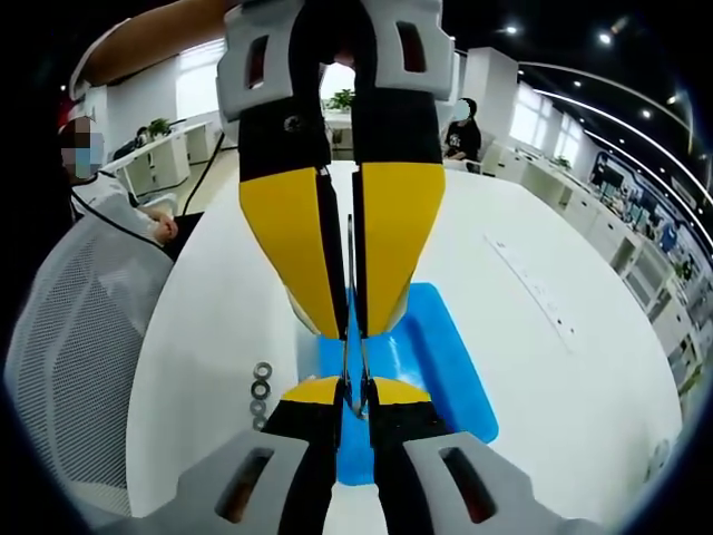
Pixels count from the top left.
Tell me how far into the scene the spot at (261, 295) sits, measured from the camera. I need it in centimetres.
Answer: 27.1 cm.
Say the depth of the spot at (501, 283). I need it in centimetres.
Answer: 32.9 cm.
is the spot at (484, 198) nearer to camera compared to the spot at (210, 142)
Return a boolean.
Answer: True
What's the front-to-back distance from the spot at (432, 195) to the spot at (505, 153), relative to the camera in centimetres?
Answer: 260.4 cm.
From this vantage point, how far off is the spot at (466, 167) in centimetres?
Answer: 188.5 cm.
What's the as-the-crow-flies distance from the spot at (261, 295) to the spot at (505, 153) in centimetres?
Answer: 376.0 cm.
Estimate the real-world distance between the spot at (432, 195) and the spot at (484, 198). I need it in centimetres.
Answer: 67.8 cm.
